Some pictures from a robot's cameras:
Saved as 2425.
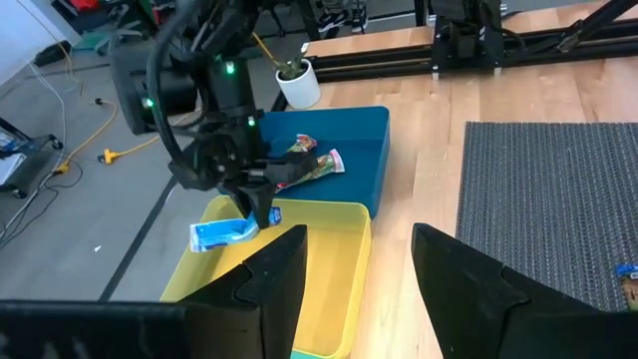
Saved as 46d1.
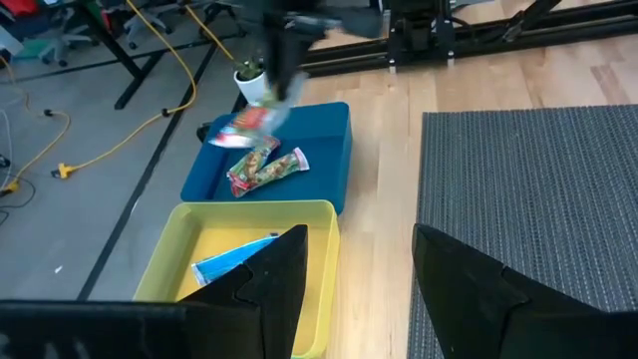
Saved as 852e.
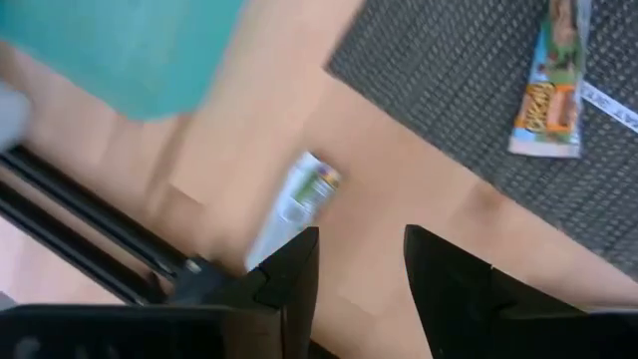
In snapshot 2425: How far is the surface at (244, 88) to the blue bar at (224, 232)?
Measured point to point, the surface at (244, 88) and the blue bar at (224, 232) are 17.5 cm apart.
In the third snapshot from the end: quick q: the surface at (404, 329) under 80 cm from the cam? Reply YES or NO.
YES
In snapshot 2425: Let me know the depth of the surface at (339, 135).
The surface at (339, 135) appears at a camera distance of 59.8 cm.
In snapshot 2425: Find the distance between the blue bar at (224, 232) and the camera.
The camera sees the blue bar at (224, 232) at a depth of 39.6 cm.
